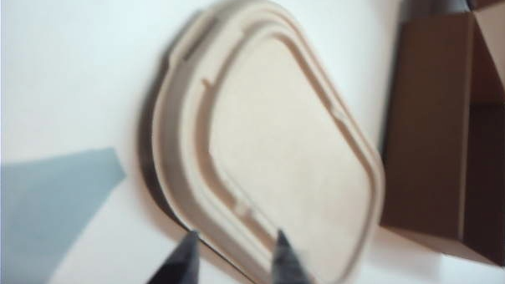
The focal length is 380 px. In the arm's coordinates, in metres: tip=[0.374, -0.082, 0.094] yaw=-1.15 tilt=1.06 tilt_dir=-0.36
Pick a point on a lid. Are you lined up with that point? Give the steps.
Lid: pixel (261, 150)
Where the gripper would land if it went straight down: (104, 214)
Gap right in the picture ≈ 0.066 m
Gap up in the picture ≈ 0.023 m
Picture right, in the arm's axes = (cos(yaw), sin(yaw)) = (cos(-1.15), sin(-1.15)) = (0.408, -0.913)
Picture up, in the arm's axes = (-sin(yaw), cos(yaw)) = (0.913, 0.408)
Move = gap right × picture right + gap up × picture up = 0.066 × (0.408, -0.913) + 0.023 × (0.913, 0.408) = (0.048, -0.051) m
New position = tip + move = (0.374, -0.082) + (0.048, -0.051) = (0.422, -0.133) m
Length of the move = √(0.048² + (-0.051)²) = 0.070 m
Lined up (within 0.02 m)? 0.070 ≥ 0.02, so no
